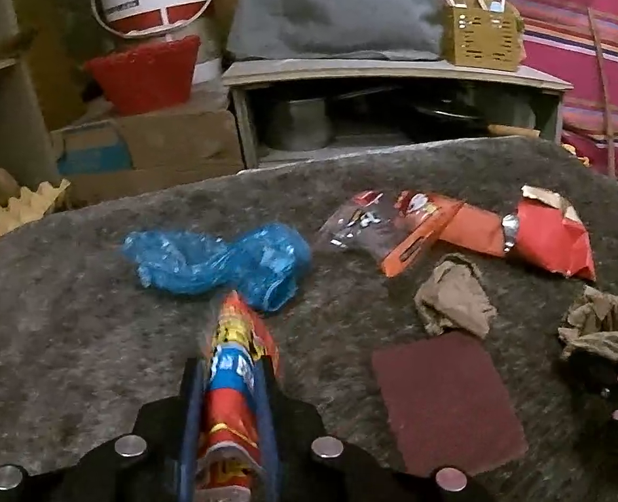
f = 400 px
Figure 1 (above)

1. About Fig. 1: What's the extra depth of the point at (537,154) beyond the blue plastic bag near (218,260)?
20 centimeters behind.
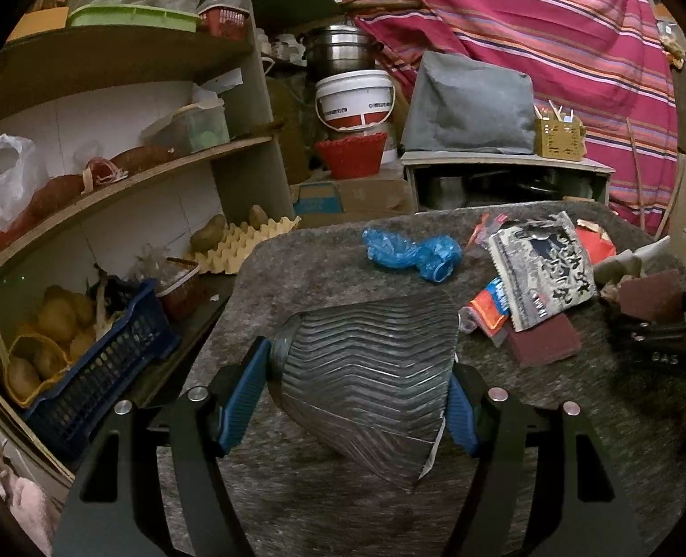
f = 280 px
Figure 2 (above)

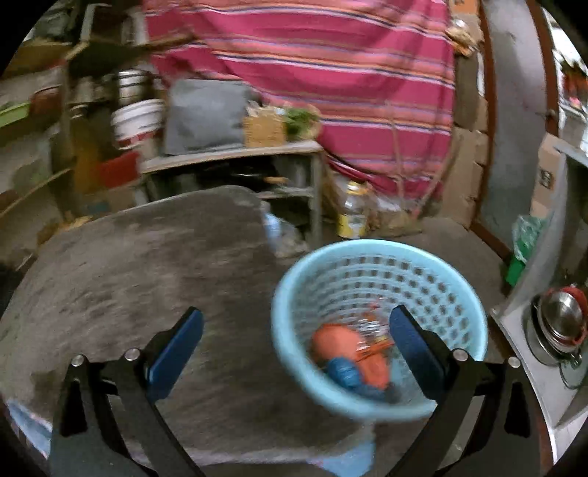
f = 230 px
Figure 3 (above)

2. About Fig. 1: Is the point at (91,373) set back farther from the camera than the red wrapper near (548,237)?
no
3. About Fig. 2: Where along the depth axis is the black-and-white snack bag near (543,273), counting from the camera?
20 centimeters from the camera.
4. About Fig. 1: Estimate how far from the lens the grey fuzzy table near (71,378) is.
The depth is 21 centimeters.
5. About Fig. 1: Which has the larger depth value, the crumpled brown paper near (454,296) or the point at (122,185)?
I think the point at (122,185).
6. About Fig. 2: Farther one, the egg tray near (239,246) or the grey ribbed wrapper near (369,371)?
Farther: the egg tray
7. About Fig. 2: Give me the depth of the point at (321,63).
I'd say 81 centimeters.
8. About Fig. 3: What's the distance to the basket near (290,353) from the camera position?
That's 18 centimeters.
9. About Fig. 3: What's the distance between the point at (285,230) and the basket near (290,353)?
96 centimeters
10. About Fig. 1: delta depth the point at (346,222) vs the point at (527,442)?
Approximately 13 centimeters.
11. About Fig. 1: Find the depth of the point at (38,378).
Close to 21 centimeters.
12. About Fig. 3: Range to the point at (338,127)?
117 centimeters or so.
